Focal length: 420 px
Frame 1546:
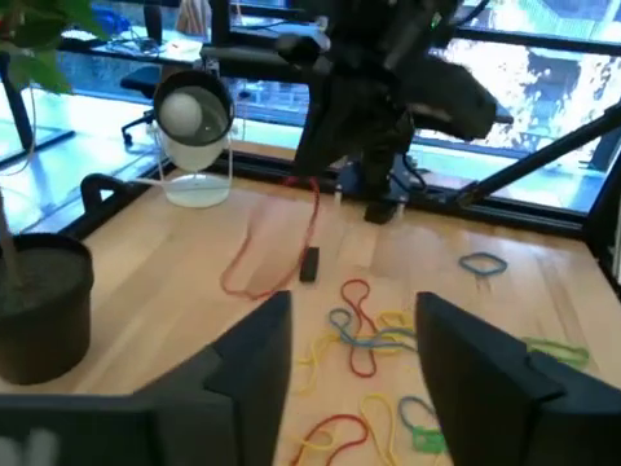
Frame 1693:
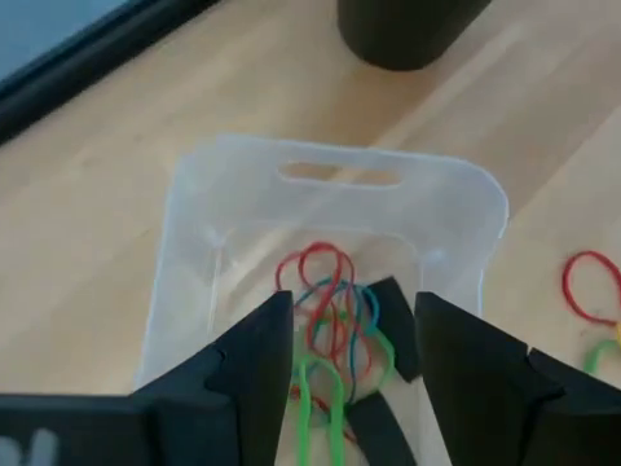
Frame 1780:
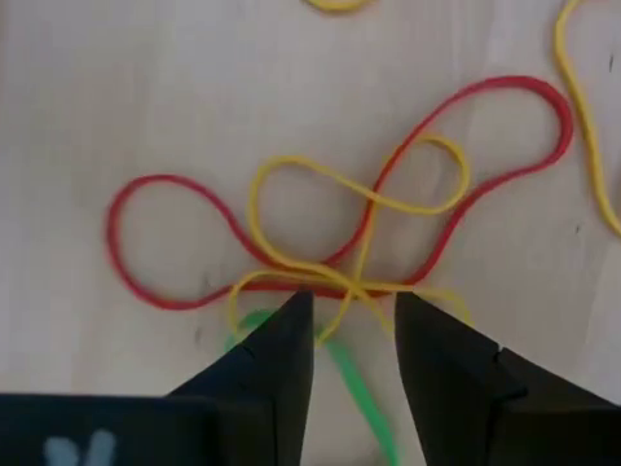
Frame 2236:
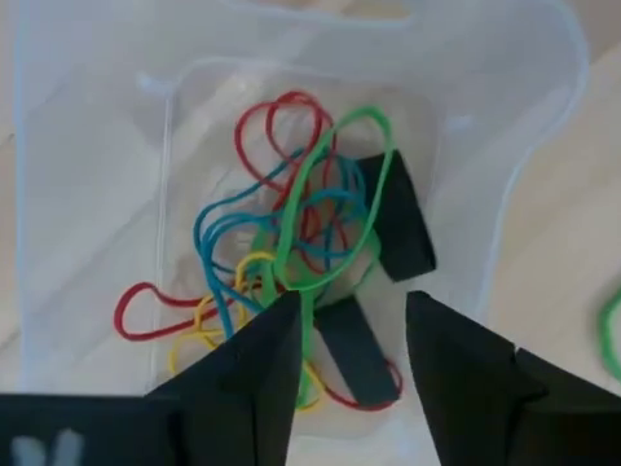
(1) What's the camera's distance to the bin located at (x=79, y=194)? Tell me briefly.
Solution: About 18.4 centimeters.
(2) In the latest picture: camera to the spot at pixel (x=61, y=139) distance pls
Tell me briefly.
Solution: That's 18.0 centimeters.
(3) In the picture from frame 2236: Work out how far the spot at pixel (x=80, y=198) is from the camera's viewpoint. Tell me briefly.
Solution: Its depth is about 18.5 centimeters.
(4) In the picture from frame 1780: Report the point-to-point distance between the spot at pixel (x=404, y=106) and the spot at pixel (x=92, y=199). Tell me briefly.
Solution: They're about 9.5 centimeters apart.
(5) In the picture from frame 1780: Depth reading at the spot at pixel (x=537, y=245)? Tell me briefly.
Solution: Estimated at 12.0 centimeters.
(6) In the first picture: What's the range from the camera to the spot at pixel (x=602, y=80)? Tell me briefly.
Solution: 297.1 centimeters from the camera.
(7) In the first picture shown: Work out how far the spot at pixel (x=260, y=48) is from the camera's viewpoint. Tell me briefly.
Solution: The spot at pixel (x=260, y=48) sits about 106.4 centimeters away.
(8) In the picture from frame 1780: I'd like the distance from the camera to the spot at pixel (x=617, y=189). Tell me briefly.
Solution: The depth is 11.8 centimeters.
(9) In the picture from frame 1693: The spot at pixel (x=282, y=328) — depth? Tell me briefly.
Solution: It's roughly 8.5 centimeters from the lens.
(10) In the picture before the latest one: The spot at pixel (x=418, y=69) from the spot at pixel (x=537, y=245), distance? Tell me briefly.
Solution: It's about 6.0 centimeters.
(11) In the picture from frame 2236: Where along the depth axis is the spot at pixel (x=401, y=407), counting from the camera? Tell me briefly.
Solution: 20.3 centimeters, roughly.
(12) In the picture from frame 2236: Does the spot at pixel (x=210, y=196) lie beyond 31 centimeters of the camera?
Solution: nope
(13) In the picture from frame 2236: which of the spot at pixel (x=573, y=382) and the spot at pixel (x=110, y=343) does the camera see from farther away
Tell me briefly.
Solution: The spot at pixel (x=110, y=343) is more distant.
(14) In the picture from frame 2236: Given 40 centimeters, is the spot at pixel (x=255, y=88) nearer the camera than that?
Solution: yep
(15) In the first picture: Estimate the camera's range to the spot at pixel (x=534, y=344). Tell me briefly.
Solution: It's roughly 46.7 centimeters from the lens.
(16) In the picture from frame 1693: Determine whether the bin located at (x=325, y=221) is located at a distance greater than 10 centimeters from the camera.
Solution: yep
